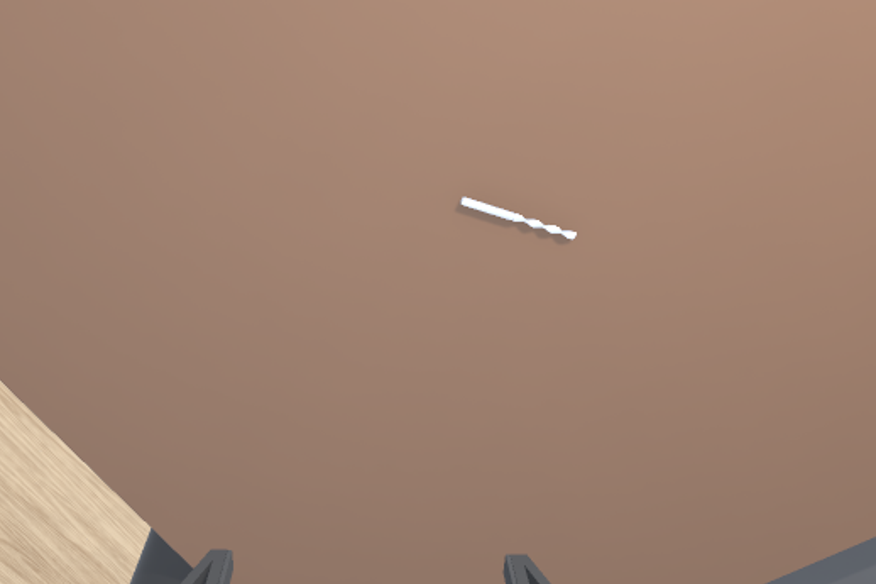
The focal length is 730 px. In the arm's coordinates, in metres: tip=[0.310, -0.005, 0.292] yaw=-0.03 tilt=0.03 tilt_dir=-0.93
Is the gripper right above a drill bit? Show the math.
Drill bit: pixel (514, 217)
Where the gripper would land: (363, 187)
Gap right in the picture ≈ 0.079 m
Gap up in the picture ≈ -0.014 m
Picture right, in the arm's axes = (cos(yaw), sin(yaw)) = (cos(-0.03), sin(-0.03)) = (1.000, -0.030)
Picture up, in the arm's axes = (-sin(yaw), cos(yaw)) = (0.030, 1.000)
Move = gap right × picture right + gap up × picture up = 0.079 × (1.000, -0.030) + (-0.014) × (0.030, 1.000) = (0.079, -0.016) m
Goal = tip + move = (0.310, -0.005) + (0.079, -0.016) = (0.389, -0.021) m
Length of the move = √(0.079² + (-0.016)²) = 0.081 m
Lined up (within 0.02 m)? 0.081 ≥ 0.02, so no
